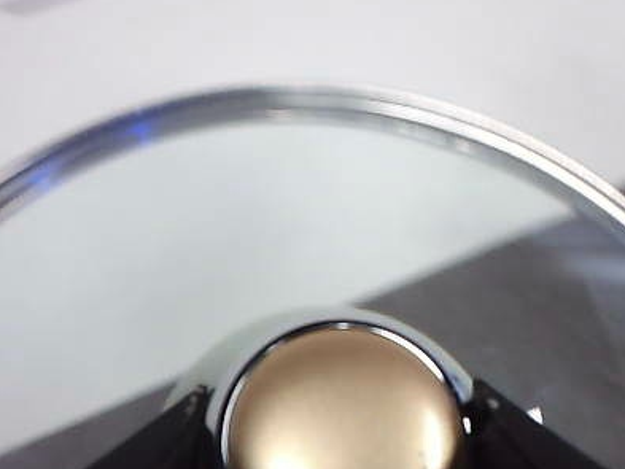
**Along the viewing direction, how far away is the knob at (342, 442)? Spell it out.**
Eleven centimetres

**how far the spot at pixel (204, 180) from the knob at (342, 442)
Spell it out.**
Sixty-one centimetres

**Give me the depth of the spot at pixel (309, 53). Spell it out.**
Seventy-eight centimetres

**How far does the spot at pixel (463, 391) lie from the point of view of this shot? Spell it out.**
Twelve centimetres

**Say the depth of the spot at pixel (490, 294). Spell it out.**
Seventy-nine centimetres

**Find the depth of the spot at pixel (461, 248). Spell it out.**
Eighty centimetres

**Which one is farther, camera-wise: the spot at pixel (345, 414) or the spot at pixel (204, 180)?**
The spot at pixel (204, 180)

